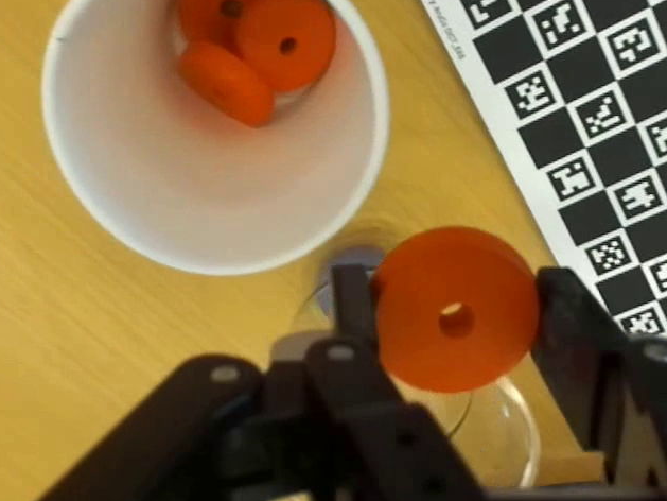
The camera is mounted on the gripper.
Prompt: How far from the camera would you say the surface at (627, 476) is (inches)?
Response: About 4.7 inches.

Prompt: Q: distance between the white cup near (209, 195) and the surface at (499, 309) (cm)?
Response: Somewhere around 10.6 centimetres.

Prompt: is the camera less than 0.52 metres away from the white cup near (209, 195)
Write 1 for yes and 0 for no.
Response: 1

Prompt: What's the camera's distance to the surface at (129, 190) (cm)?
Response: Estimated at 22.1 centimetres.

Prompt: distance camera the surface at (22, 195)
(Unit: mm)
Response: Somewhere near 325 millimetres.

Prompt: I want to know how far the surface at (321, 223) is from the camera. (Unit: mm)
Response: Close to 211 millimetres.

